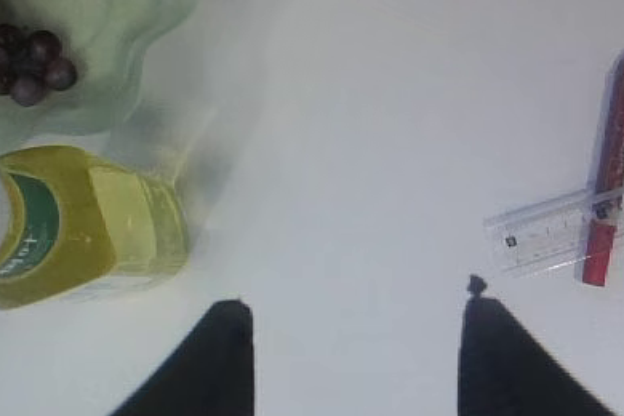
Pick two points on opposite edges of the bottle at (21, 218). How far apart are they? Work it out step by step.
Real span ≈ 6.0 cm
Edge pixels: (18, 151), (26, 302)
Span in pixels = √((26 − 18)² + (302 − 151)²) = 151 px
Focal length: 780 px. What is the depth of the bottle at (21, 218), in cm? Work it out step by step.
Depth = focal length × real span / span in pixels = 780 × 6.0 / 151 = 31.0 cm
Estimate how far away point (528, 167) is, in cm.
44.2
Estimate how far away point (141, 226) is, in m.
0.370
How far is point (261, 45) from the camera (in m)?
0.462
